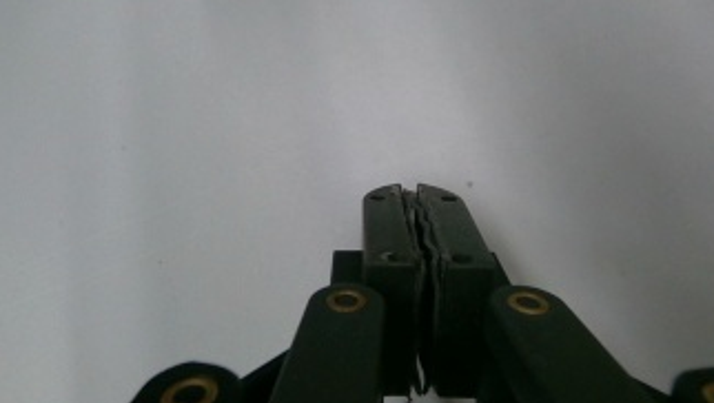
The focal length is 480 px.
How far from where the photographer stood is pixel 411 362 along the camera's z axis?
0.08m

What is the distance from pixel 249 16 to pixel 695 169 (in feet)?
0.41

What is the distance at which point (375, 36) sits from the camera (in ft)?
0.43

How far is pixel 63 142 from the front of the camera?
0.14 meters

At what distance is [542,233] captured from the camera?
4.23 inches

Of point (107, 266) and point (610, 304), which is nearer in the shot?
point (610, 304)

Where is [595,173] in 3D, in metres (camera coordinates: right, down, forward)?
(0.055, -0.006, 0.110)

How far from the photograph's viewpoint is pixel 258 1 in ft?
0.47

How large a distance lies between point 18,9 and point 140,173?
0.09 meters

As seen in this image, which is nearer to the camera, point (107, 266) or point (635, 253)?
point (635, 253)

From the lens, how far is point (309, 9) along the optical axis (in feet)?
0.46

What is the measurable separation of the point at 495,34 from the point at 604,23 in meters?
0.03

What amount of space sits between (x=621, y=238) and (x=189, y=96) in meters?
0.12

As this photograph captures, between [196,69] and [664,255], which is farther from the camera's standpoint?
[196,69]

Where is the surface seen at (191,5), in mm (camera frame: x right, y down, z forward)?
(-51, -61, 149)

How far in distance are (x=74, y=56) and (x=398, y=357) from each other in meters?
0.14

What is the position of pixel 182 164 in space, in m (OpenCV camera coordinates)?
(-0.047, -0.010, 0.131)

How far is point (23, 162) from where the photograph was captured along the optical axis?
0.463 feet

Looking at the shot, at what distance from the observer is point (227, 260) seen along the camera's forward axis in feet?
0.39

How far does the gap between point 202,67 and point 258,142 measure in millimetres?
32

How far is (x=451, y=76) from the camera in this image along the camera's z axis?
0.12 metres
